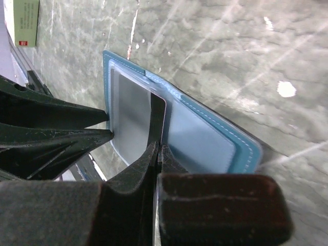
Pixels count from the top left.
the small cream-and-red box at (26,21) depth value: 0.318 m.
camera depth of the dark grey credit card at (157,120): 0.152 m.
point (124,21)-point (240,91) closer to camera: Point (240,91).
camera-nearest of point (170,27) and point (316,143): Point (316,143).
